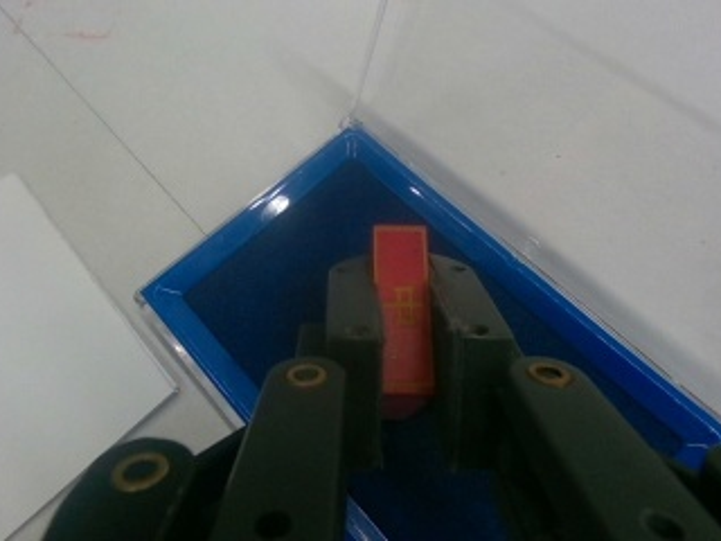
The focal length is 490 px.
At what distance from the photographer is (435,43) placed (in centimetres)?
18.9

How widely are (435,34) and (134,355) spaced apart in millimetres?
159

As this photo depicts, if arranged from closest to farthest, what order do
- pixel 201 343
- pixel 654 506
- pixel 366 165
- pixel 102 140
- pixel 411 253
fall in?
pixel 654 506
pixel 411 253
pixel 201 343
pixel 366 165
pixel 102 140

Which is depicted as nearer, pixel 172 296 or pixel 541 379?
pixel 541 379

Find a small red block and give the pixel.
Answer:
(402, 309)

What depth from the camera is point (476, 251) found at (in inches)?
5.37

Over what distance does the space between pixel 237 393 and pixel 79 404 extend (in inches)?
2.04

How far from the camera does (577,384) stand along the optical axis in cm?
7.0

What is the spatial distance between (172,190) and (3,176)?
0.064m

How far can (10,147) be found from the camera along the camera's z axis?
177 millimetres

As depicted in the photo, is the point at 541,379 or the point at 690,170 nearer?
the point at 541,379

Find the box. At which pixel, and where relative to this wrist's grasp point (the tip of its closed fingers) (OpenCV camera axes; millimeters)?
(260, 280), offset (-35, -6, 23)

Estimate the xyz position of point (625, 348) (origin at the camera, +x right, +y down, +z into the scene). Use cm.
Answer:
(6.6, 1.9, 12.2)

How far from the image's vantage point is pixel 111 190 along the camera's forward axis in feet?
0.551

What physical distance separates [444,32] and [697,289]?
5.02 inches

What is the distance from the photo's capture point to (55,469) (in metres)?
0.131

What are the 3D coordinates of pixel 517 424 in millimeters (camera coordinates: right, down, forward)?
(22, 21, 68)

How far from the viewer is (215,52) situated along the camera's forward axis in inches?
7.56

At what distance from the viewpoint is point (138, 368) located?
141 millimetres
